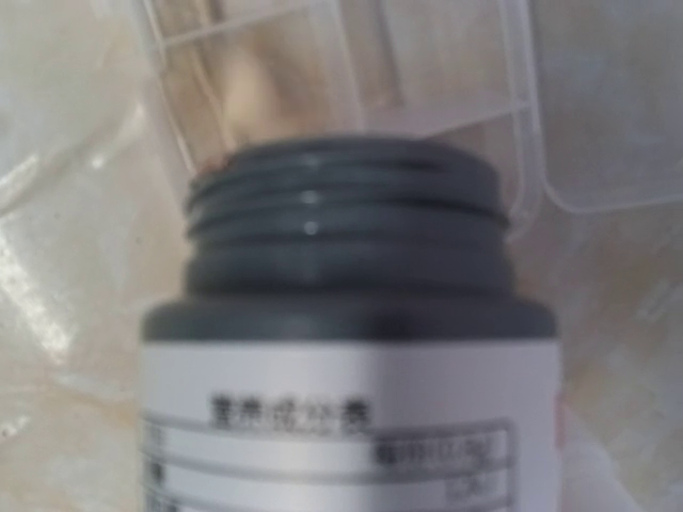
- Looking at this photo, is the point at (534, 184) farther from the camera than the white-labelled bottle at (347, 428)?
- Yes.
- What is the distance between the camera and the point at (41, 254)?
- Roughly 10.3 centimetres.
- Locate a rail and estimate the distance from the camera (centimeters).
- No rail visible.
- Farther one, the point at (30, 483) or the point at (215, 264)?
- The point at (30, 483).
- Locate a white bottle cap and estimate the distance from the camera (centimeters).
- Not found.
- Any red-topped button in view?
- No.
